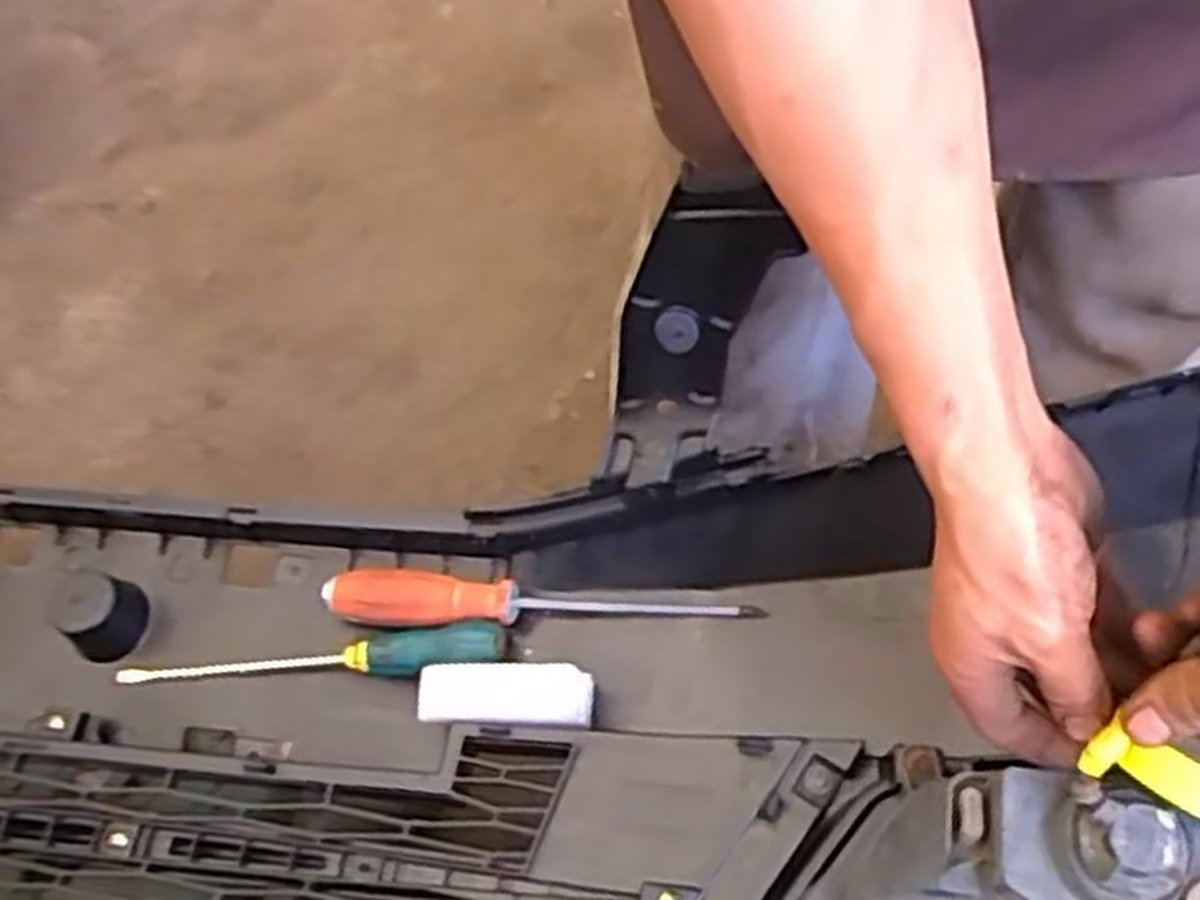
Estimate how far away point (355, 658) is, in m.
0.68
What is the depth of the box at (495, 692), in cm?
64.9
